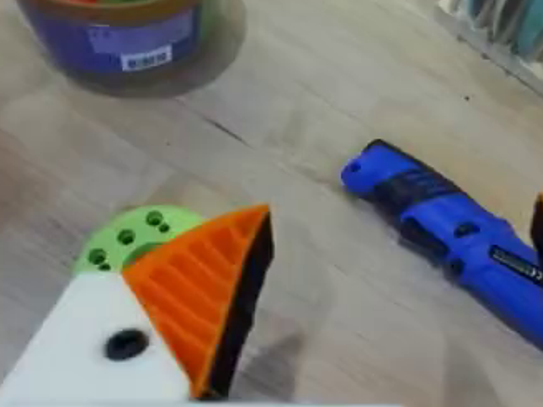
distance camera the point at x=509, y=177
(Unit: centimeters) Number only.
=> 43.9
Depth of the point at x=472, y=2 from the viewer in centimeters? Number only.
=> 44.1
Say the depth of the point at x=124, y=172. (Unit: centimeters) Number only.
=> 42.3
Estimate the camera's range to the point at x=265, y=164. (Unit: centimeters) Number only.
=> 43.1
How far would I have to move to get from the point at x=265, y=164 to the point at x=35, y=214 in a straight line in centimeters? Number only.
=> 14.6
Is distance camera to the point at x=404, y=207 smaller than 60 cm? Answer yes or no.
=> yes
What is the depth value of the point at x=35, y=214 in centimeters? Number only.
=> 40.9
